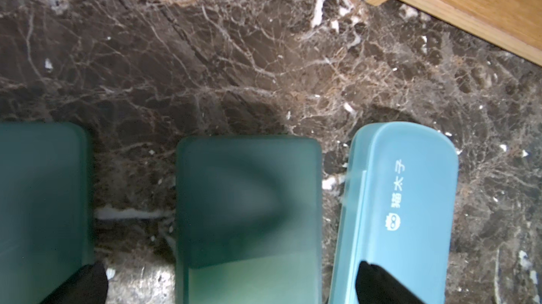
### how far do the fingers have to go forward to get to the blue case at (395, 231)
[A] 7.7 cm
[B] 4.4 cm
[B]

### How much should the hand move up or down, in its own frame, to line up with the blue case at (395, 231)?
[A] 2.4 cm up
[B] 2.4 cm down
[B]

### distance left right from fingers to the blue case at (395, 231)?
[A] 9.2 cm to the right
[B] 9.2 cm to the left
[A]

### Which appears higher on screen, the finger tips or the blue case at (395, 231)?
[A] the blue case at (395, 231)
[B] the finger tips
[A]

